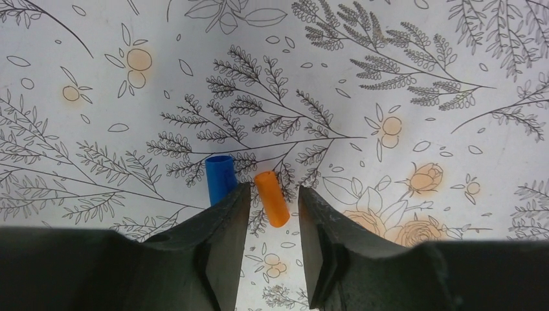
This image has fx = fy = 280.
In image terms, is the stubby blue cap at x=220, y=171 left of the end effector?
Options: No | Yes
Yes
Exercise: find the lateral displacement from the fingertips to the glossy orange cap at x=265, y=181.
left 0.3 centimetres
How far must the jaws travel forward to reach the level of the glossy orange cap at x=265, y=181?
0.7 centimetres
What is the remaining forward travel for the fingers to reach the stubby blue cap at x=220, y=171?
0.6 centimetres
